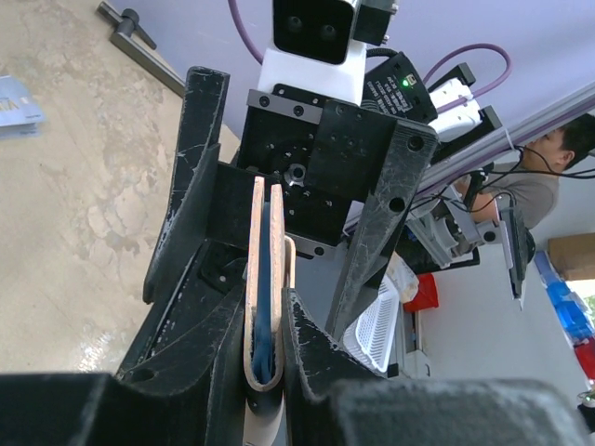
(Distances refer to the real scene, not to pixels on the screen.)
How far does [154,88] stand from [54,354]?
0.480 meters

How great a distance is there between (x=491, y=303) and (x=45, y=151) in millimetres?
2967

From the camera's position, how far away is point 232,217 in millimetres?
215

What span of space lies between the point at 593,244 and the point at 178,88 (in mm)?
2883

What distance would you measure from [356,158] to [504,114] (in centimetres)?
67.5

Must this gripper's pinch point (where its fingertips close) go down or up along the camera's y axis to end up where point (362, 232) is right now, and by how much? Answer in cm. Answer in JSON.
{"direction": "up", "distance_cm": 2.1}

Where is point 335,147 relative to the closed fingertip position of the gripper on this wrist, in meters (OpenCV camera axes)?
(0.032, -0.065, 0.062)

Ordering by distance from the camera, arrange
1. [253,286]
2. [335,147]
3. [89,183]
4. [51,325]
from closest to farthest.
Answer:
[253,286]
[335,147]
[51,325]
[89,183]

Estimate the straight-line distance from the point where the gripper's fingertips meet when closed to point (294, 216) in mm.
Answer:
88

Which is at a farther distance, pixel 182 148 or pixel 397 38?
pixel 397 38

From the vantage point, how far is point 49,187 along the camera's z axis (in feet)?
1.516

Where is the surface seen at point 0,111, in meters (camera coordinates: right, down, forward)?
(-0.327, -0.122, 0.427)

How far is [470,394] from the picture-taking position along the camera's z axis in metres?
0.033

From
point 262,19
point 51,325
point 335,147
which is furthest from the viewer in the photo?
point 262,19

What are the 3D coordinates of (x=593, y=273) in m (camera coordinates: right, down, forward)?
(1.927, 0.331, 2.628)

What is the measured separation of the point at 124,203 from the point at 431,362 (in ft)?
9.052

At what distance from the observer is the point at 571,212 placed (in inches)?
101.60

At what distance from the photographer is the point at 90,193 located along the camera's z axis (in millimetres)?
500

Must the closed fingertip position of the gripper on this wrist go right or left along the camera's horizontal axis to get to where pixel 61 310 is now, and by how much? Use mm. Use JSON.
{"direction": "left", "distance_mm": 237}

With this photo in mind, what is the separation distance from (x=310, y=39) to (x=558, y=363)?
2.752 metres

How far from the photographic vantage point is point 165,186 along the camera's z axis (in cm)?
61.1

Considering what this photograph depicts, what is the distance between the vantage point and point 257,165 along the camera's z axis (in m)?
0.228

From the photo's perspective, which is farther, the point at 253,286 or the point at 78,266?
the point at 78,266

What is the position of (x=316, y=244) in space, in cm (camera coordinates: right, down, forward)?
(1.1, 1.3, 23.2)

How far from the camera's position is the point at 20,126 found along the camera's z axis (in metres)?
0.448

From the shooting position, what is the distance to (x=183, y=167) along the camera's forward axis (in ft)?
0.592
